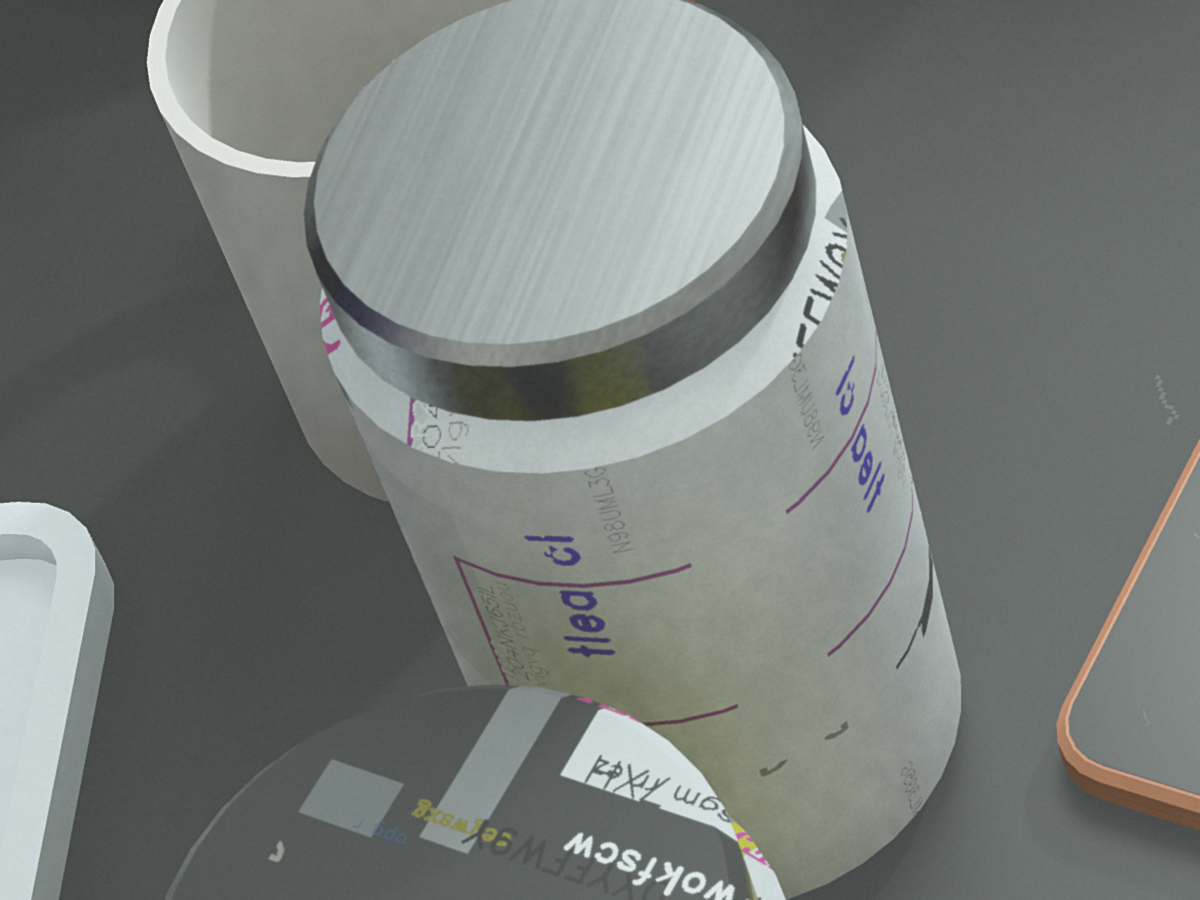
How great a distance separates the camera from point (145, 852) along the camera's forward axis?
1.911 feet

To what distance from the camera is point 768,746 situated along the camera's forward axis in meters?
0.515

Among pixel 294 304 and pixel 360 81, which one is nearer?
pixel 294 304

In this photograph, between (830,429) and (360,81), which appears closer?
(830,429)

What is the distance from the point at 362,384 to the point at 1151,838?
0.148 metres

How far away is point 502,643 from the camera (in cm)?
50.3

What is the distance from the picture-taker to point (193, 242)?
26.30 inches

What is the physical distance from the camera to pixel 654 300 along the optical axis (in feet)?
1.480

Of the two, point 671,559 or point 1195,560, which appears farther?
point 1195,560

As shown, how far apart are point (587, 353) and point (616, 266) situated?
0.013 metres

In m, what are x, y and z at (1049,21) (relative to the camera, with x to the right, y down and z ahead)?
(0.082, -0.078, 0.656)

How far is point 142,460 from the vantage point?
0.636m

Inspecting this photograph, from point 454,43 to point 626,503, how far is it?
0.069m

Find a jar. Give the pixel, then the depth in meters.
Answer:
(643, 405), 0.462 meters

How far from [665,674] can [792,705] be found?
23mm

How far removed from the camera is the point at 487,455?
1.529ft

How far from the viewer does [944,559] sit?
0.584m

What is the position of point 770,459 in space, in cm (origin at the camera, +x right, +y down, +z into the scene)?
(2.2, 0.1, 47.4)
